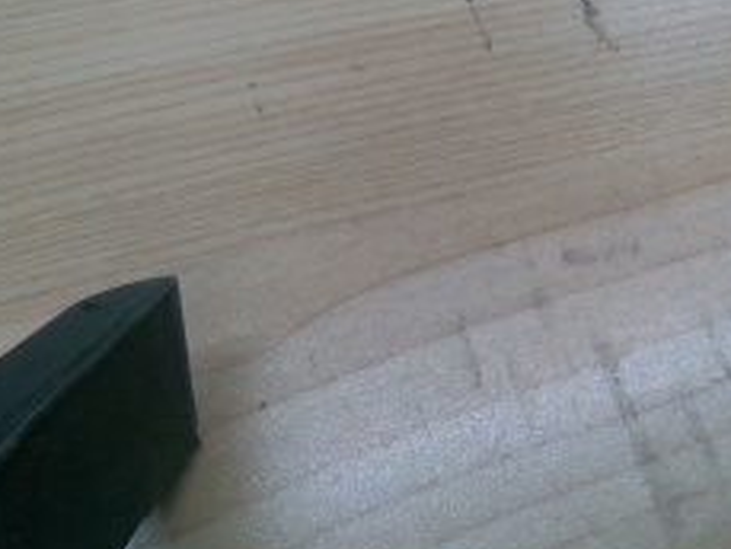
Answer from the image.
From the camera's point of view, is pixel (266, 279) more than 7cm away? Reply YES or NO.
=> YES
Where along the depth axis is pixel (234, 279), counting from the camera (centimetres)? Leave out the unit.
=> 11.1
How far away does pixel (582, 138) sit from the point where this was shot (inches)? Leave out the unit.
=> 4.5
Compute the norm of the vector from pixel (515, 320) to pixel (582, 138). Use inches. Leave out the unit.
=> 1.4
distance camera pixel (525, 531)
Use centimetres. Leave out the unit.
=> 8.9
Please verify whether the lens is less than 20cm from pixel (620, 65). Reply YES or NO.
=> YES
